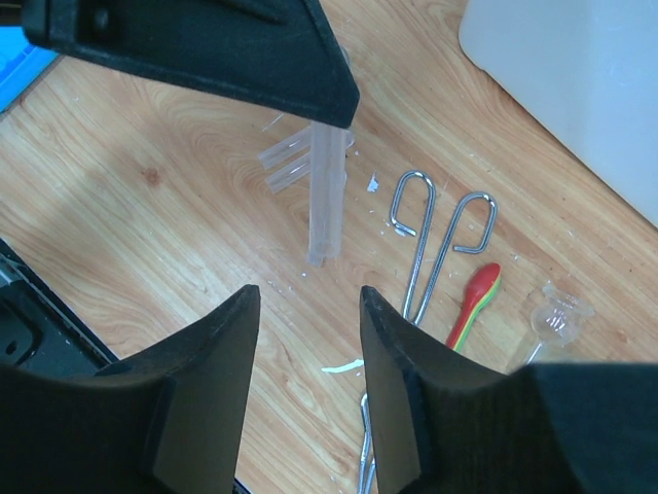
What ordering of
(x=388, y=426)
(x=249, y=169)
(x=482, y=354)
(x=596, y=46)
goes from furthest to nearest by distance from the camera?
(x=249, y=169) → (x=482, y=354) → (x=596, y=46) → (x=388, y=426)

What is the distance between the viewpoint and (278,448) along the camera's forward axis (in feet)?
0.932

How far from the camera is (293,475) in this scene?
281mm

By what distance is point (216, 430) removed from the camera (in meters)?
0.091

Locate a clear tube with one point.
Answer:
[327,196]

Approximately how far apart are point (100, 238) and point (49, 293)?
58 millimetres

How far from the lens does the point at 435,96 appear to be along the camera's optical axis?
1.039 ft

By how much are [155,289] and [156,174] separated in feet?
0.297

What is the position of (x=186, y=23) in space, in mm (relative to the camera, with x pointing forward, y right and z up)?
(99, -35, 55)

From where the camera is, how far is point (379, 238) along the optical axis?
303mm

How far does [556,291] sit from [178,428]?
0.297 meters

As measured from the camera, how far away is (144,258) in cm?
30.6

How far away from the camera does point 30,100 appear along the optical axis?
32.6 cm

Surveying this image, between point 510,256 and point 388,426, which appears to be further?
point 510,256

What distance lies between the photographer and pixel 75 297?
303mm

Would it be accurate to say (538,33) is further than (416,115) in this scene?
No

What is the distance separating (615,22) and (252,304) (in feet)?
0.845

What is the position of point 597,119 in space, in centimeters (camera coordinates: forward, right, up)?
(26.3, 18.1, 8.3)
